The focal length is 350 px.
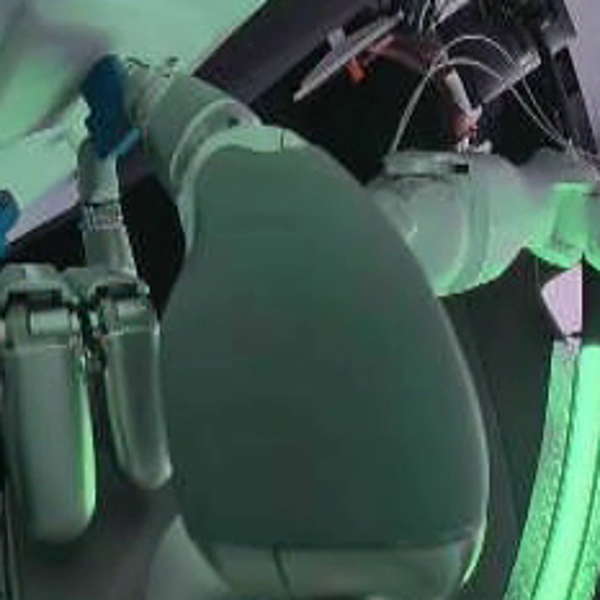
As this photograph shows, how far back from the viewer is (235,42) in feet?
0.735

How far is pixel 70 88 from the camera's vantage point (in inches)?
3.87

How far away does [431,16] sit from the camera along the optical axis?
111.0 cm

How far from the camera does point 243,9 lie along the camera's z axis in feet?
0.549

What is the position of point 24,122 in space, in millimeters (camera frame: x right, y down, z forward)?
(-96, -50, 89)

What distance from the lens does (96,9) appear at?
0.245ft

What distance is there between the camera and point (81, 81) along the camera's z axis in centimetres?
10.1

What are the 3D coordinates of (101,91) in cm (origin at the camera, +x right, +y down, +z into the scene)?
(-7.0, -6.2, 10.3)

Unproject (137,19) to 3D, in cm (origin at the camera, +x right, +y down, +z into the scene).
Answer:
(-5.4, -8.1, 9.7)

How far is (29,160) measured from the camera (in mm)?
132

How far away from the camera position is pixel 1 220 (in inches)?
5.11

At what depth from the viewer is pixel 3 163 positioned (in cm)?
11.1
